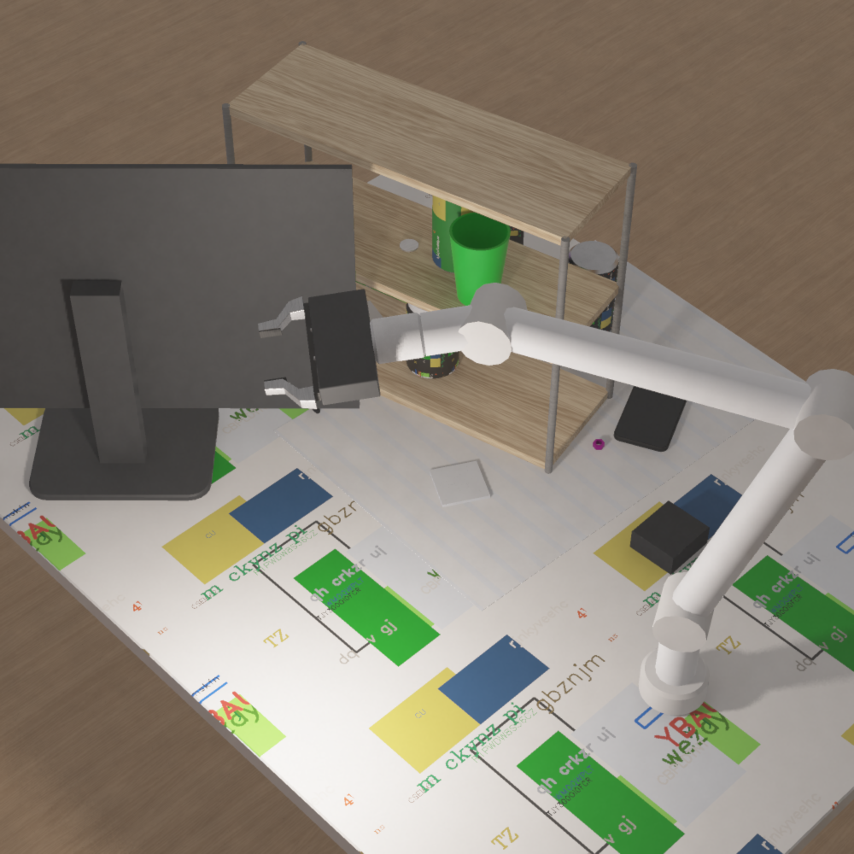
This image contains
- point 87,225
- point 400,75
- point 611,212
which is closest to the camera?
point 87,225

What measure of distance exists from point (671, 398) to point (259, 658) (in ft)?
2.107

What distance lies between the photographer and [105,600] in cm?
206.2

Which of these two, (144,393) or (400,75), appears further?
(400,75)

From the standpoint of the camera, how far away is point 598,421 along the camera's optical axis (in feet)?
7.444

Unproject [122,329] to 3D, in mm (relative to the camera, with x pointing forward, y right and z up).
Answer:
(2046, -345, 111)

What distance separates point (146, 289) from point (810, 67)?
234.2cm

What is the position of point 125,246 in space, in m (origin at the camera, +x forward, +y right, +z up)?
(1.994, -0.333, 0.200)

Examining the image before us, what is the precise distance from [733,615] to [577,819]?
0.331 metres

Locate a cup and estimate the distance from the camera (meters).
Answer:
[477,253], 2.063 meters

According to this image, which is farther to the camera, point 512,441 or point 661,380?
point 512,441

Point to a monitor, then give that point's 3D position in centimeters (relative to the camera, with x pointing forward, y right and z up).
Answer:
[158, 310], at (206.1, -30.7, 13.3)

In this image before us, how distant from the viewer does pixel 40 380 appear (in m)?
2.140

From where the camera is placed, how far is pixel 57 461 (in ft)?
7.230

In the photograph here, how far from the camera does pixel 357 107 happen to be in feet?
6.957

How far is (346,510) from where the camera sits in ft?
7.093

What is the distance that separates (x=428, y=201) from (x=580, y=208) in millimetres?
625

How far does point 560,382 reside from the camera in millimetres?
2302

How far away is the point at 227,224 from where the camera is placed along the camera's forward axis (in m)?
1.972
